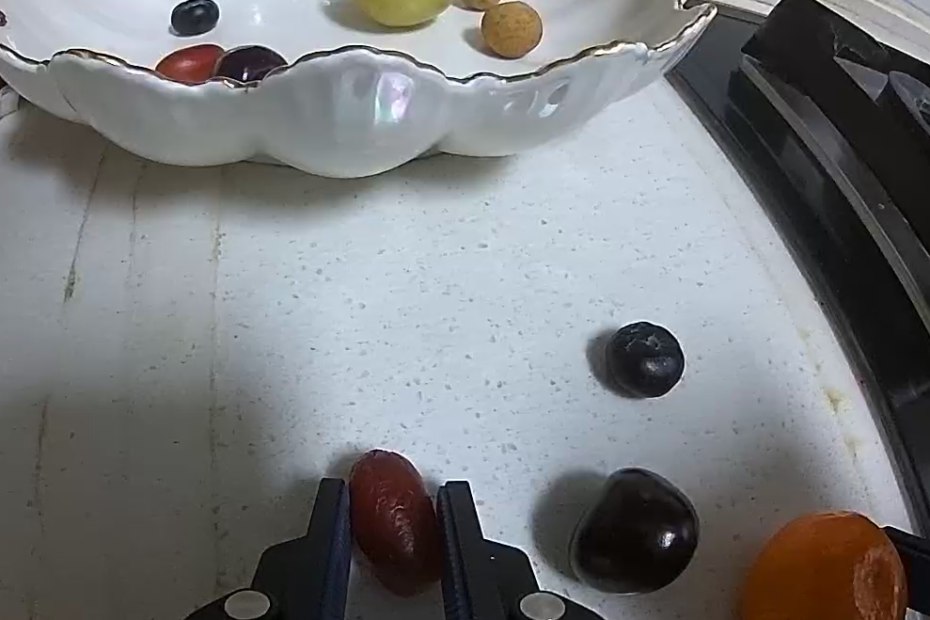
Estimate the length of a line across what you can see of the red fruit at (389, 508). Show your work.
Actual size ≈ 3.2 cm
Edges: (374, 451), (413, 595)
Apparent size = √((413 - 374)² + (595 - 451)²) = 149 px
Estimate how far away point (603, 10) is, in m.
0.21
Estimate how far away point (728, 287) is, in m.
0.17
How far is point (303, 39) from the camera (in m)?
0.22
